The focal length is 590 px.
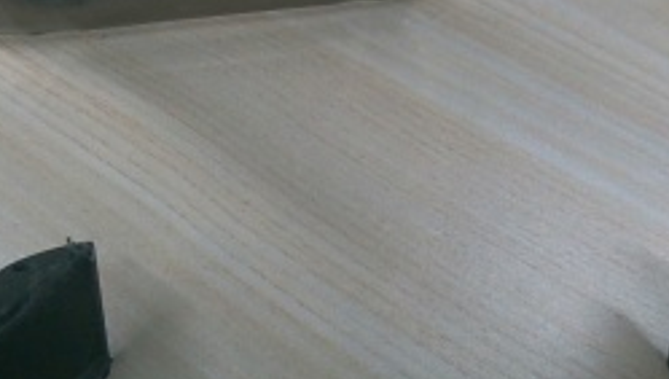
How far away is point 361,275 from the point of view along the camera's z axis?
0.105 m

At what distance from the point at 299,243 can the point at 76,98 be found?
0.059 metres

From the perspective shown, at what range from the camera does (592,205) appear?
112mm

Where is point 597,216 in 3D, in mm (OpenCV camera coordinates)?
(50, 5, 110)

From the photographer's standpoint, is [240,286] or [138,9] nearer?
[240,286]

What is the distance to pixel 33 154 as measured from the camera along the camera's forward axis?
117 mm

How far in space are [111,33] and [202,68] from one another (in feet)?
0.078

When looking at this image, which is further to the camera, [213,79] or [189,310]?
[213,79]

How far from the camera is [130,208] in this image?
0.365 feet

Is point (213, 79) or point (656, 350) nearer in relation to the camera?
point (656, 350)

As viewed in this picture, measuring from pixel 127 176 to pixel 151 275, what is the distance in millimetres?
22

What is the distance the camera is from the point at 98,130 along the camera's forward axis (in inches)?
4.74

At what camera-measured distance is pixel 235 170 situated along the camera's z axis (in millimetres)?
115

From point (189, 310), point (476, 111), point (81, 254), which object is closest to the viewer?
point (81, 254)

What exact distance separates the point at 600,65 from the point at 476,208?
0.153 ft

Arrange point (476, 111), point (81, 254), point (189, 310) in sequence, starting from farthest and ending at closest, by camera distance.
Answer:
point (476, 111) → point (189, 310) → point (81, 254)

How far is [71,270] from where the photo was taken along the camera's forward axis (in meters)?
0.075

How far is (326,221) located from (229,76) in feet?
0.133

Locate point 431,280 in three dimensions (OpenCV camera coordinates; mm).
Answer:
(17, 16, 104)

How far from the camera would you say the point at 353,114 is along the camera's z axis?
0.400 ft

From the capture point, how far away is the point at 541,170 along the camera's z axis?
0.115m

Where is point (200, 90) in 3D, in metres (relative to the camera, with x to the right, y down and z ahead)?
(-0.029, -0.021, 0.125)

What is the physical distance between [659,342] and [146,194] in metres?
0.096
